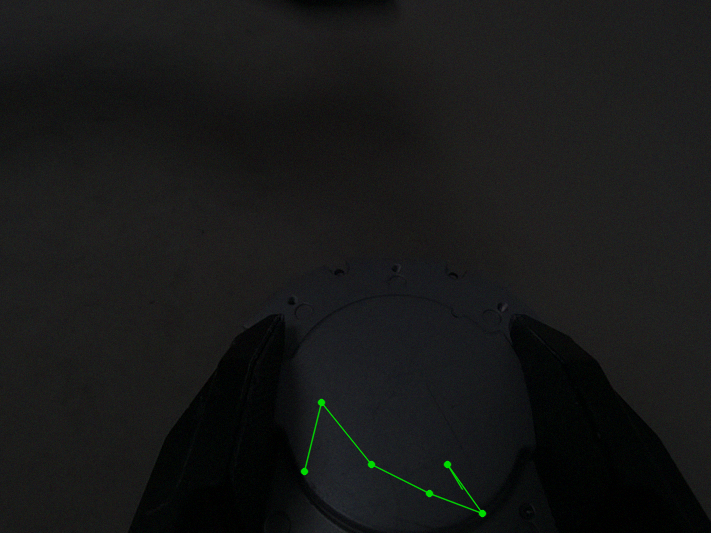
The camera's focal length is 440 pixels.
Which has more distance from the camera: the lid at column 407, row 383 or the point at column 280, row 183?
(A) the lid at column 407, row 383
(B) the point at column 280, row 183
(B)
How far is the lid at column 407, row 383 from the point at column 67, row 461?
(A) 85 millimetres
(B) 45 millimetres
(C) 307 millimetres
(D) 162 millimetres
(A)
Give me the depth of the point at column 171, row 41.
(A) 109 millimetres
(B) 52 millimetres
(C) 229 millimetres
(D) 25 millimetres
(C)
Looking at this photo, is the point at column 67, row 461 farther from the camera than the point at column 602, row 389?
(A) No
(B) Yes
(B)
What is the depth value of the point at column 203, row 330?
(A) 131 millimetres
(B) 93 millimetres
(A)
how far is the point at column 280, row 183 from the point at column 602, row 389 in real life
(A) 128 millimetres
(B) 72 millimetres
(A)
